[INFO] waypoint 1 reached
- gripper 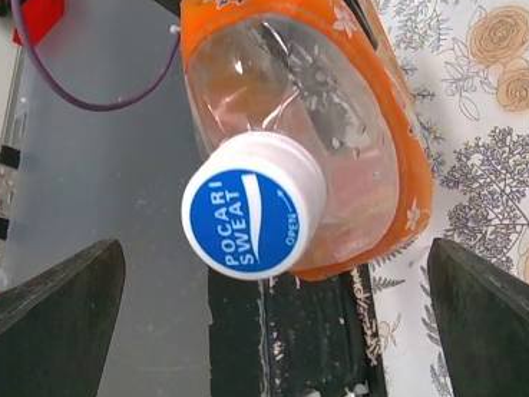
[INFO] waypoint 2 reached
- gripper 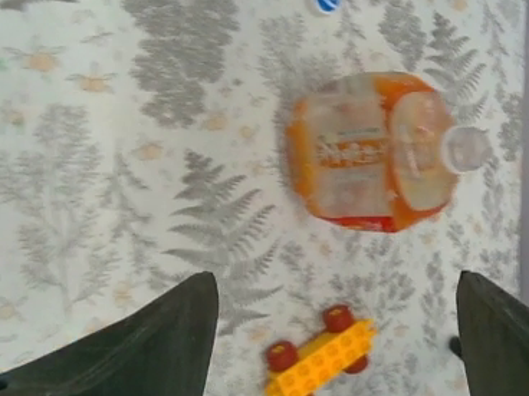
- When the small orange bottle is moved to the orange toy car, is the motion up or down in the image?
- Down.
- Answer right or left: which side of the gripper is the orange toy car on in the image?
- Left.
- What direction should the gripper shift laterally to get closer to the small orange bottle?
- Right.
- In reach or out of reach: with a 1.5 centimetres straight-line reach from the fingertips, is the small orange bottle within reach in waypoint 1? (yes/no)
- No.
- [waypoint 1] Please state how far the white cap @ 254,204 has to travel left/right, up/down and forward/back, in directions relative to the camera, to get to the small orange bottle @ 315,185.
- Right by 1.3 centimetres; up by 0.4 centimetres; forward by 0.5 centimetres.
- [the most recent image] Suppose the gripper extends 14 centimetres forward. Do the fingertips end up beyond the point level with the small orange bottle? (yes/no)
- No.
